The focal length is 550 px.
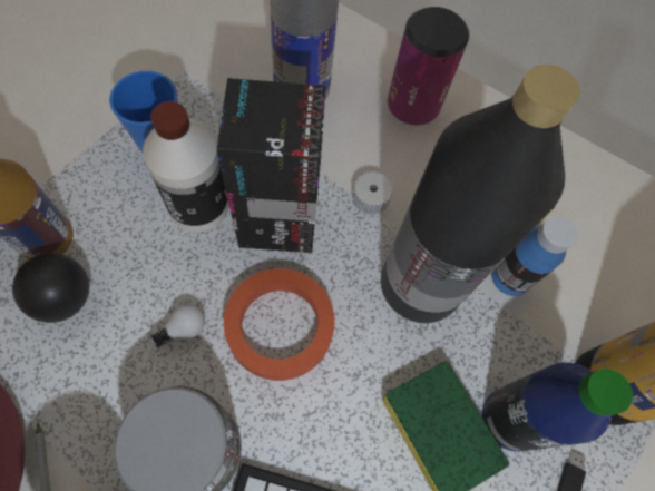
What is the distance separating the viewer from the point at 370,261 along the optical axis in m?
0.58

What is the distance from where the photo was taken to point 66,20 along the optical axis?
2.262 ft

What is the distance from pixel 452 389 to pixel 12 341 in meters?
0.42

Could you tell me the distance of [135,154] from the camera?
0.62m

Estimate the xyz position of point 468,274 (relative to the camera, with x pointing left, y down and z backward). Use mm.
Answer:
(-110, 23, -428)

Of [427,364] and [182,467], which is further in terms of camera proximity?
[427,364]

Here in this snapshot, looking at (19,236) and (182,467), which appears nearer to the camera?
(182,467)

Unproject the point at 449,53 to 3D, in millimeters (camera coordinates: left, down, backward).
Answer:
(-122, -191, -549)

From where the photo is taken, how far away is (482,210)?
1.127ft

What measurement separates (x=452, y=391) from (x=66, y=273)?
1.220 ft

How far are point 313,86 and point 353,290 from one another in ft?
0.73

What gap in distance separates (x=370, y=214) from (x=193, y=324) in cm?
22.5

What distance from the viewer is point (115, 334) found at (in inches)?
21.08

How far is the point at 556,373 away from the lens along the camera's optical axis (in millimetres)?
411

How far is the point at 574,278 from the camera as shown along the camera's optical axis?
590mm

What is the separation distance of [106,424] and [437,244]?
34.6 centimetres

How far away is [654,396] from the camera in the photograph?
1.428ft

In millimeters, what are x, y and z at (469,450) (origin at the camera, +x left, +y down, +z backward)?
(-126, 182, -484)

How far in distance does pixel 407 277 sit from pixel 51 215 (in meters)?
0.34

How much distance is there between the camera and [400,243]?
47.1 cm
